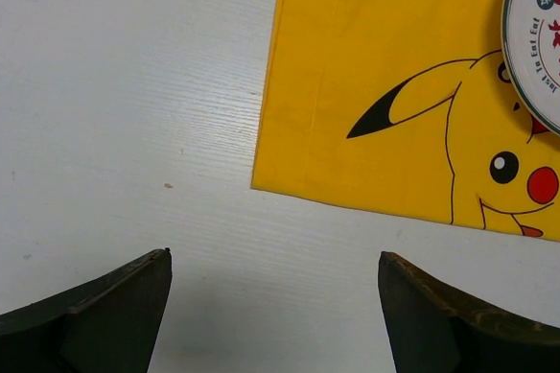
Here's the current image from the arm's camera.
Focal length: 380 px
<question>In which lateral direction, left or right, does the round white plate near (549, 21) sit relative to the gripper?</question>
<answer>right</answer>
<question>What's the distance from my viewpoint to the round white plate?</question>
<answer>33.8 cm</answer>
